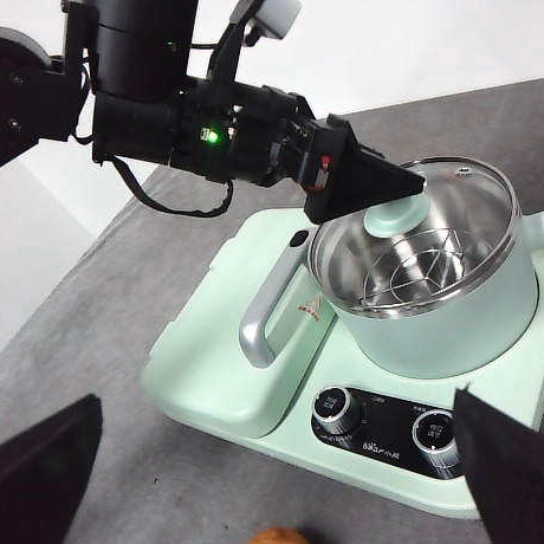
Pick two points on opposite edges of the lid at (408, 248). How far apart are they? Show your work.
Actual size ≈ 14.9 cm
Endpoints: (334, 302), (505, 178)
Apparent size = √((505 - 334)² + (302 - 178)²) = 211 px
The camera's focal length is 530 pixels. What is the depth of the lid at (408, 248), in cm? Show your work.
Depth = focal length × actual size / apparent size = 530 × 14.9 / 211 = 37.4 cm
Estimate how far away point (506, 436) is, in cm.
9.8
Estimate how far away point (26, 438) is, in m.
0.10
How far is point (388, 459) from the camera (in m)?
0.38
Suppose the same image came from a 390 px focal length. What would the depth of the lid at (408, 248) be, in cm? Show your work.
Depth = focal length × actual size / apparent size = 390 × 14.9 / 211 = 27.5 cm
